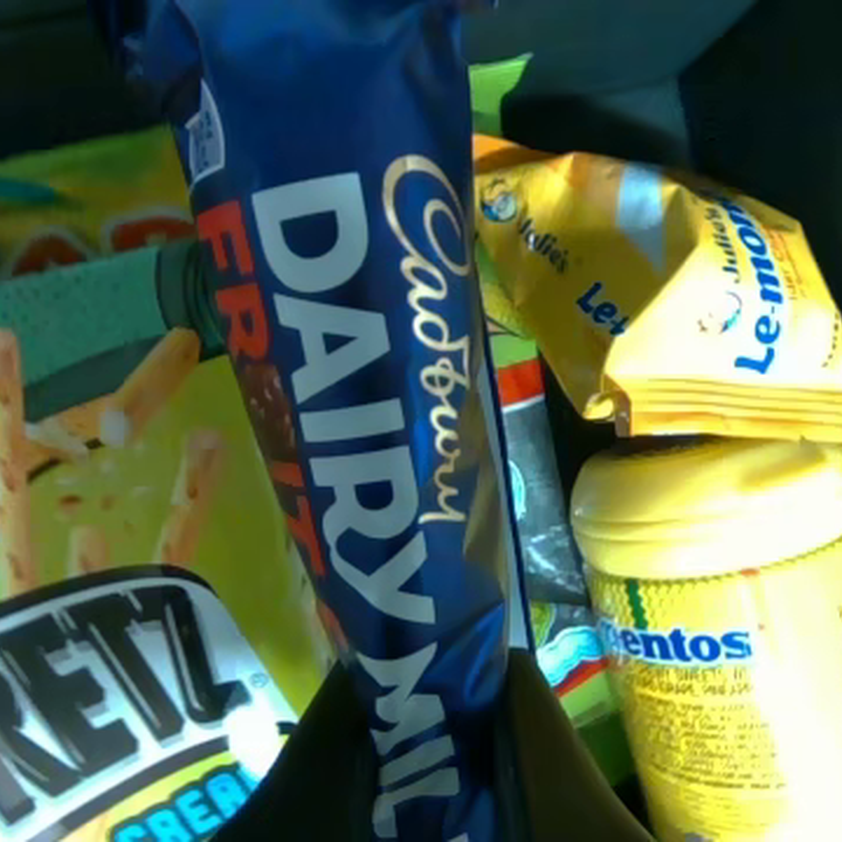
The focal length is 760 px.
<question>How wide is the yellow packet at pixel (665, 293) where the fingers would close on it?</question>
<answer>about 6.0 centimetres</answer>
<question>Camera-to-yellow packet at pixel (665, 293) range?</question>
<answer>about 12.6 centimetres</answer>
